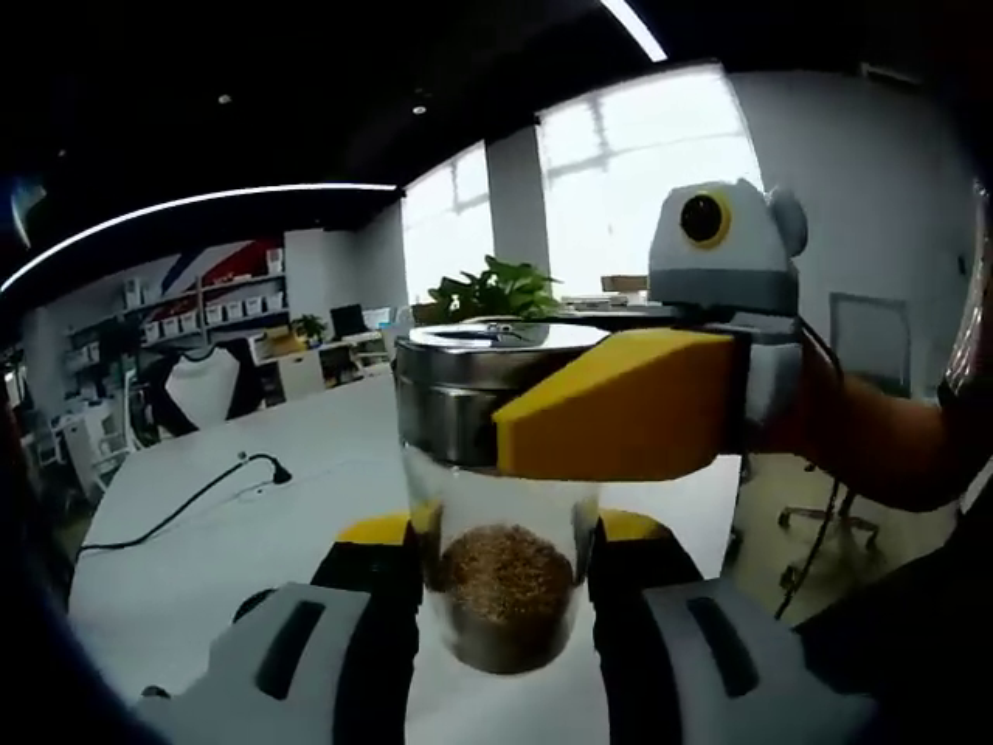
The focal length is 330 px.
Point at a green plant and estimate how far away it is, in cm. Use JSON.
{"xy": [508, 287], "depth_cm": 88.9}
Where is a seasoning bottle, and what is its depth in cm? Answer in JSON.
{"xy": [505, 542], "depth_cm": 7.0}
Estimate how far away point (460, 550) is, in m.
0.073
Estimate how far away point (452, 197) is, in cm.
328.6
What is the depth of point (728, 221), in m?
0.105
